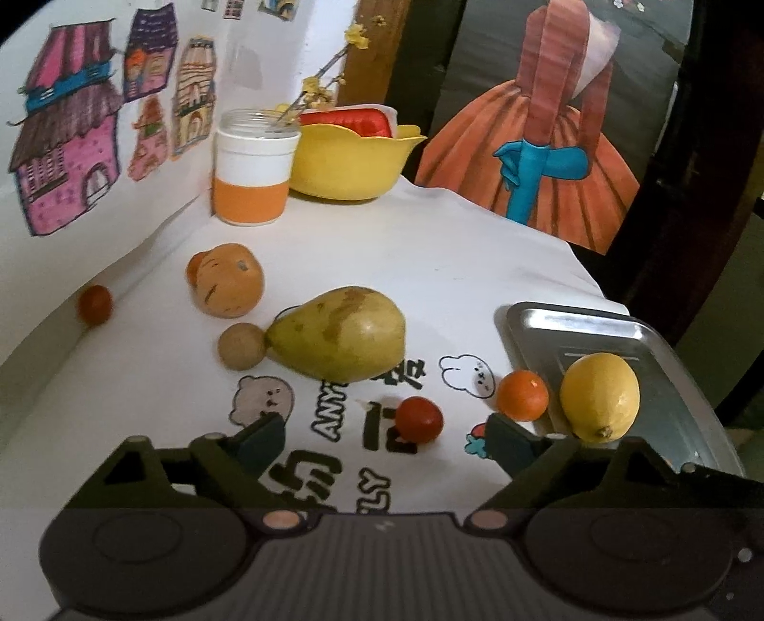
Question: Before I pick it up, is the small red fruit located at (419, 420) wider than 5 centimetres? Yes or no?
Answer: No.

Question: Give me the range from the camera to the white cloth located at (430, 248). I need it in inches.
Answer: Looks like 14.6 inches.

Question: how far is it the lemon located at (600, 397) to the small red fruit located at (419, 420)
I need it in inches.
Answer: It's about 4.3 inches.

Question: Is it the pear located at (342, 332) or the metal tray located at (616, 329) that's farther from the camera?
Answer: The metal tray sits farther back.

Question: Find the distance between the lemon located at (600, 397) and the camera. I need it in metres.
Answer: 0.178 metres.

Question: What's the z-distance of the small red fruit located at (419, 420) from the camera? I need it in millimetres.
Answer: 170 millimetres.

